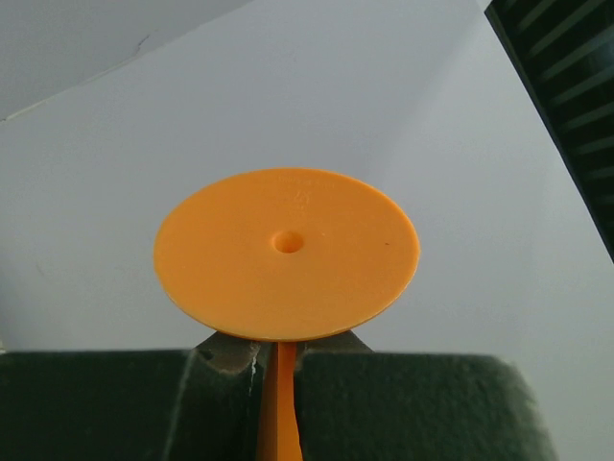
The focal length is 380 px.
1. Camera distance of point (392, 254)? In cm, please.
10.2
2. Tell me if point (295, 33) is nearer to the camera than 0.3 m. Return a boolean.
False
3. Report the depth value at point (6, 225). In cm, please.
63.6
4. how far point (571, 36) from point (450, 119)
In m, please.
2.087
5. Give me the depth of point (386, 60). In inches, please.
24.3
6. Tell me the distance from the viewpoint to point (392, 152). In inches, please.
24.1
